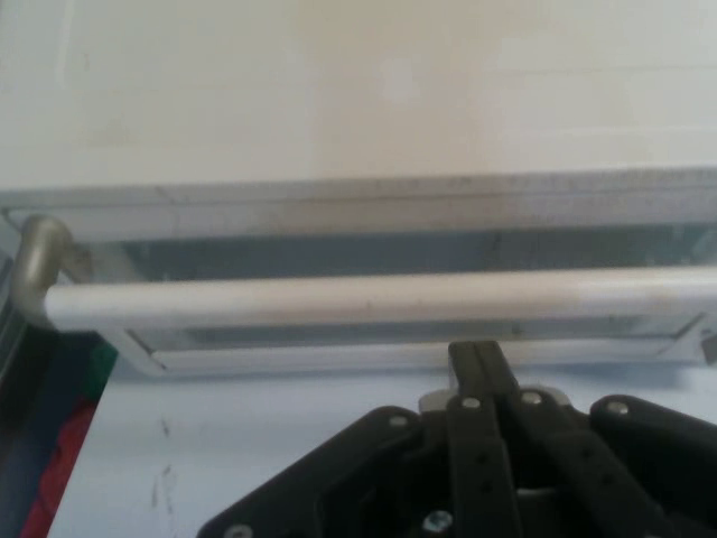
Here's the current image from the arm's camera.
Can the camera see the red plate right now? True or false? False
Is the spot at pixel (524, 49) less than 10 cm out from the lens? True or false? False
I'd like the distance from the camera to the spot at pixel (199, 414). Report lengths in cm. 56.1 cm
